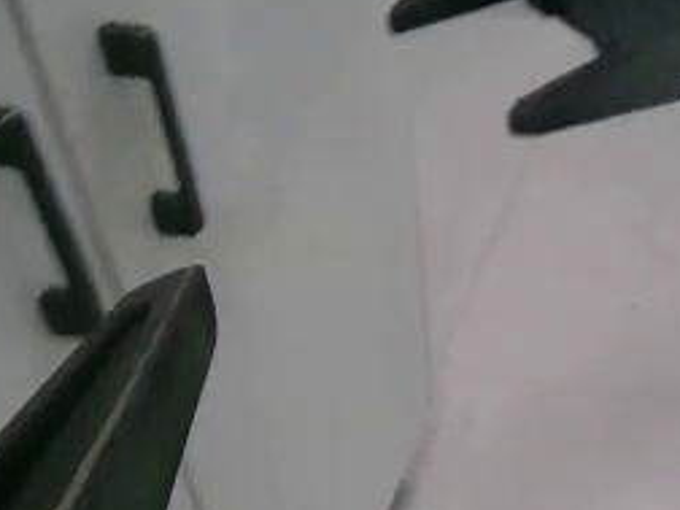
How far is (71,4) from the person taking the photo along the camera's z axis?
39.0 centimetres

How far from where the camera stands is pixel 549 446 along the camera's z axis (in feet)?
3.295

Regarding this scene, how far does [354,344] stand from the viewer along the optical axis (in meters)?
0.744

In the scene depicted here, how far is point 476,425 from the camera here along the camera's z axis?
1.043m

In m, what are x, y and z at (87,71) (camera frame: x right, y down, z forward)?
(-0.105, -0.077, 0.406)

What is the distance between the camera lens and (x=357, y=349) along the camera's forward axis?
0.745 metres

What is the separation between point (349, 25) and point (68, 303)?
34.8 cm

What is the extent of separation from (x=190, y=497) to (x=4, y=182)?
0.768ft

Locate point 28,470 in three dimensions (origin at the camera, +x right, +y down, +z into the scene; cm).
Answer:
(-3.1, 2.2, 9.3)

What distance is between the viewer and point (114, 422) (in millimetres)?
98

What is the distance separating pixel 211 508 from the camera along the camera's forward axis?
55.3cm

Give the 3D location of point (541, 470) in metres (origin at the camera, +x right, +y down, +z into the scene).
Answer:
(0.229, 0.247, 0.978)

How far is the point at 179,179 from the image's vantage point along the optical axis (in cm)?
43.7

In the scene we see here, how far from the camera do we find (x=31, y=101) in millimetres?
378
